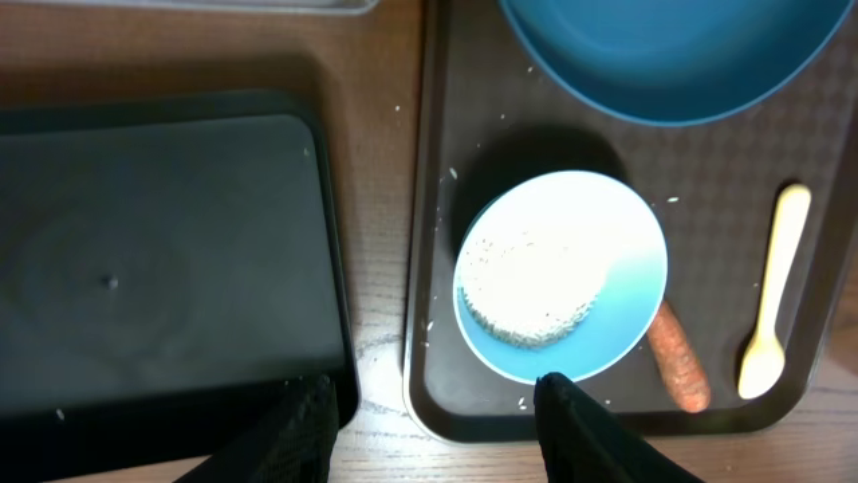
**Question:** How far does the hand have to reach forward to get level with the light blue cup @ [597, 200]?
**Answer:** It's 15.7 cm.

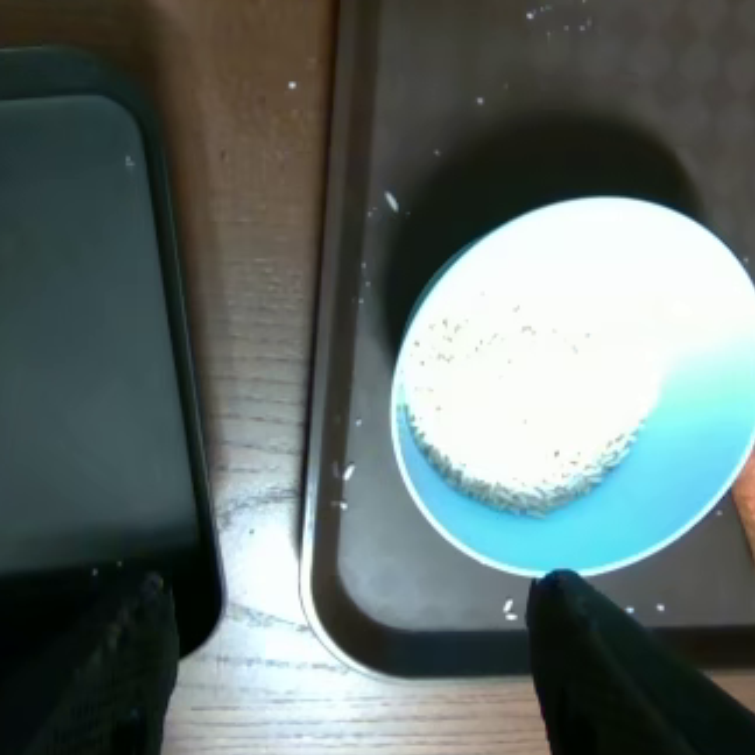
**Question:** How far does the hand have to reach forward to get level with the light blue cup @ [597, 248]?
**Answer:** It's 16.1 cm.

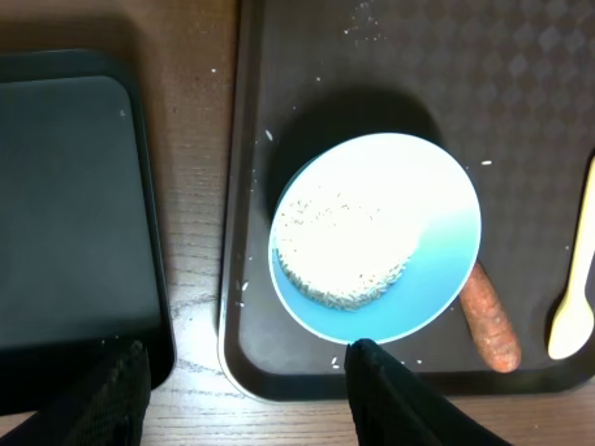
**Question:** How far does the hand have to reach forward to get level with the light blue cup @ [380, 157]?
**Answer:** It's 16.0 cm.

